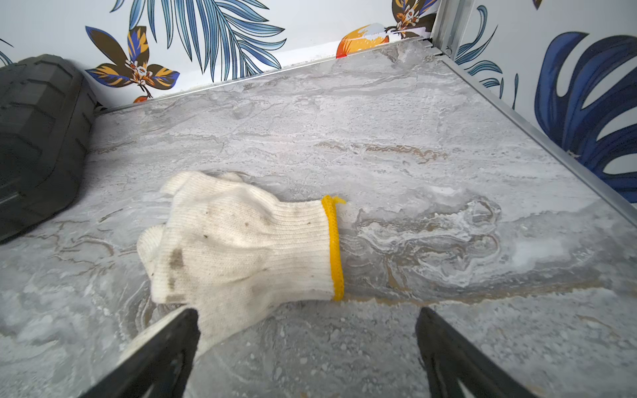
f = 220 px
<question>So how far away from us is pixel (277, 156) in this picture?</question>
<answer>242mm</answer>
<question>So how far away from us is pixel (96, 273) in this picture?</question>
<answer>189mm</answer>
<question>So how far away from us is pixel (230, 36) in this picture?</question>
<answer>369mm</answer>
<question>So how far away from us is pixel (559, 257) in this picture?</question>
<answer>146mm</answer>
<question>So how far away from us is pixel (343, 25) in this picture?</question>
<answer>382mm</answer>
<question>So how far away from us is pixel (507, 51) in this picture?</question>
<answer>281mm</answer>
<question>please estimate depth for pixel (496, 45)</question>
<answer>293mm</answer>
